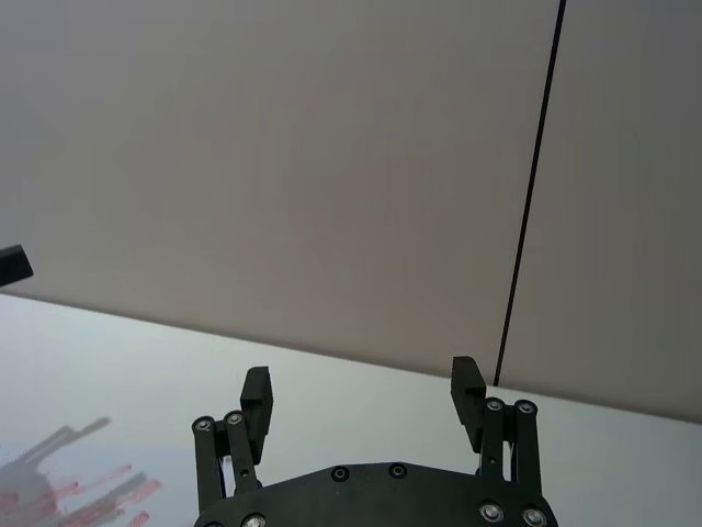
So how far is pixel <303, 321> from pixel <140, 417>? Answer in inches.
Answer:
Roughly 7.7 in in a straight line.
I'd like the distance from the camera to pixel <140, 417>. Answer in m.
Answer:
Roughly 0.390 m from the viewpoint.
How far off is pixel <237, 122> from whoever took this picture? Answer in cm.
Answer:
It's roughly 45.4 cm from the lens.
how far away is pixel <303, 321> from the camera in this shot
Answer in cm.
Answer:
The depth is 51.2 cm.
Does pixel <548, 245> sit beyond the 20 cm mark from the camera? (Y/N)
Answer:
Y
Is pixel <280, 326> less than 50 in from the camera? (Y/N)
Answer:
Y
